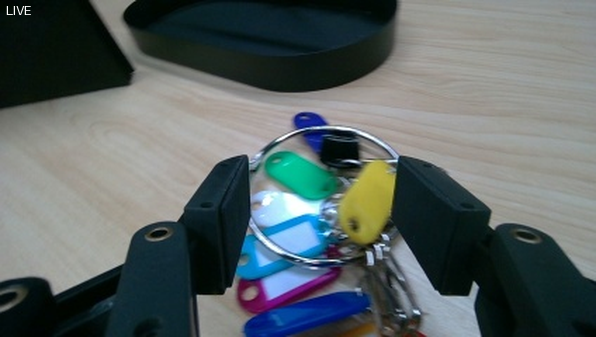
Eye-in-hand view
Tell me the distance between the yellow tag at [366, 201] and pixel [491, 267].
6.4 centimetres
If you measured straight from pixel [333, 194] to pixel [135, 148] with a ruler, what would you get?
14.4 centimetres
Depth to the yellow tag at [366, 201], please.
12.7 centimetres
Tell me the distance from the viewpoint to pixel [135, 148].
21.0 centimetres
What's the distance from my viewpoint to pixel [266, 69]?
22.2 centimetres
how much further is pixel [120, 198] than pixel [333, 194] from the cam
2.7 centimetres
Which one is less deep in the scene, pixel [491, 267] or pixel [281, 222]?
Pixel [491, 267]
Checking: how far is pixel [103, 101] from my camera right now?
25.9 centimetres
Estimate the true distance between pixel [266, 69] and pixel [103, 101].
14.9 centimetres
